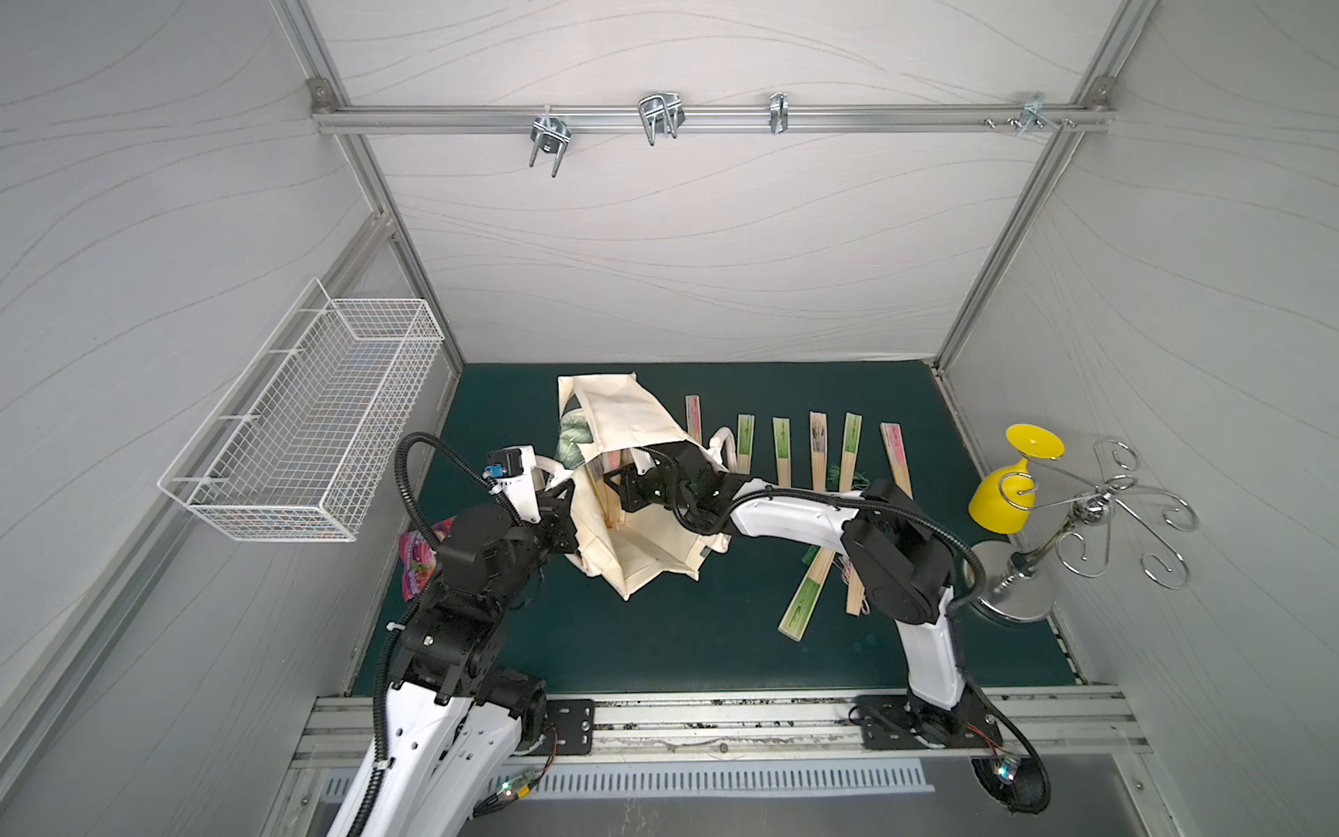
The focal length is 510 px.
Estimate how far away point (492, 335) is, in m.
1.217
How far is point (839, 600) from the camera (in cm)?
88.0
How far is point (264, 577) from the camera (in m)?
0.684
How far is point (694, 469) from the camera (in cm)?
71.0
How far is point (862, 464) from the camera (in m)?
1.062
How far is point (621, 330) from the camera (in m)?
1.217
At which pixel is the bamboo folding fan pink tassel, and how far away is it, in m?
(816, 422), 1.125 m
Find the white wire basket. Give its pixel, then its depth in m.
(309, 443), 0.700 m
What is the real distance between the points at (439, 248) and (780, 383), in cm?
79.4
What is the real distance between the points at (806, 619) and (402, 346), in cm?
75.4
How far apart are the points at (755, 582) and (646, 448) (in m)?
0.385
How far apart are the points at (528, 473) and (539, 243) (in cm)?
58.8
